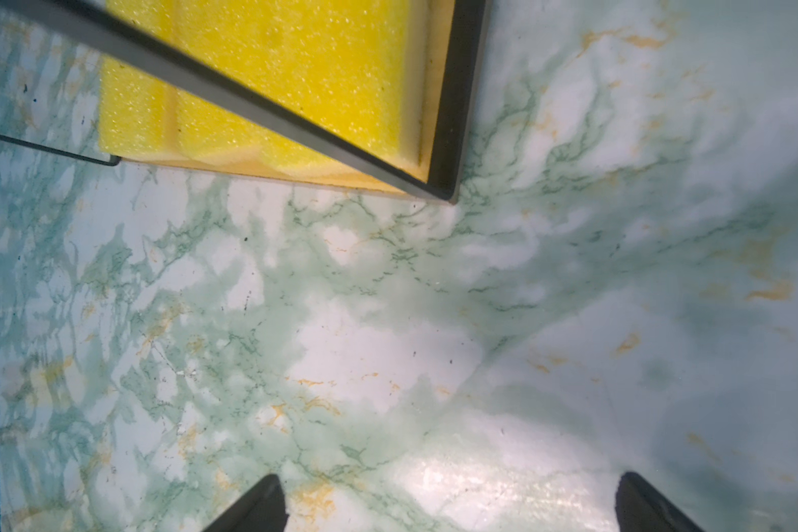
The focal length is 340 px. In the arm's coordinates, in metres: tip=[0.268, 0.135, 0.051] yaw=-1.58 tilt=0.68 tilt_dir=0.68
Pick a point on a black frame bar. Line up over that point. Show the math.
Black frame bar: pixel (74, 18)
Spot straight below the gripper: (494, 440)
Error right in the picture: about -0.016 m
Error up in the picture: about 0.081 m
Picture right, in the arm's axes = (cos(yaw), sin(yaw)) = (cos(-1.58), sin(-1.58)) = (-0.009, -1.000)
Picture up, in the arm's axes = (-sin(yaw), cos(yaw)) = (1.000, -0.009)
Move = error right * picture right + error up * picture up = -0.016 * (-0.009, -1.000) + 0.081 * (1.000, -0.009) = (0.081, 0.015) m
Target = tip + move = (0.268, 0.135) + (0.081, 0.015) = (0.349, 0.150) m
Length of the move = sqrt(0.081^2 + 0.015^2) = 0.082 m
Lined up to begin with (within 0.02 m)? 0.082 >= 0.02, so no
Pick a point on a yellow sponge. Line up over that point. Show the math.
Yellow sponge: pixel (138, 103)
Spot straight below the gripper: (494, 440)
Error right in the picture: about -0.196 m
Error up in the picture: about 0.156 m
Picture right, in the arm's axes = (cos(yaw), sin(yaw)) = (cos(-1.58), sin(-1.58)) = (-0.009, -1.000)
Picture up, in the arm's axes = (-sin(yaw), cos(yaw)) = (1.000, -0.009)
Move = error right * picture right + error up * picture up = -0.196 * (-0.009, -1.000) + 0.156 * (1.000, -0.009) = (0.158, 0.195) m
Target = tip + move = (0.268, 0.135) + (0.158, 0.195) = (0.426, 0.330) m
Length of the move = sqrt(0.158^2 + 0.195^2) = 0.251 m
Lined up to begin with (within 0.02 m)? 0.251 >= 0.02, so no
